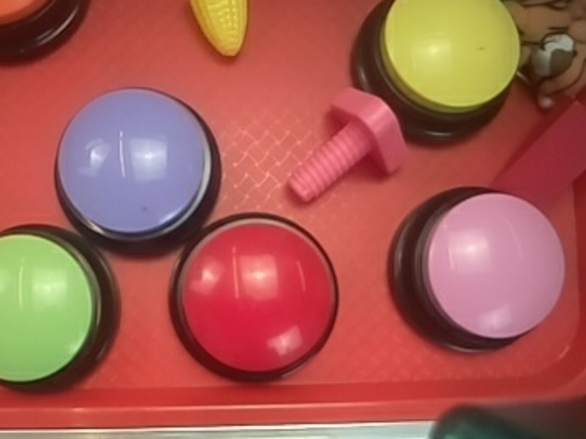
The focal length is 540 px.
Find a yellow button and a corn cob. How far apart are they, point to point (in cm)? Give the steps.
Yellow button: pixel (448, 43), depth ≈ 26.3 cm
Corn cob: pixel (219, 7), depth ≈ 27.6 cm
Difference in the image plane ≈ 11.7 cm
Depth difference = 27.6 - 26.3 = 1.3 cm
Total distance = √(difference in the image plane² + depth difference²) = √(11.7² + 1.3²) = 11.8 cm
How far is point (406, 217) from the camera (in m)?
0.29
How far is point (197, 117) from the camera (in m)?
0.28
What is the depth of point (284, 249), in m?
0.27
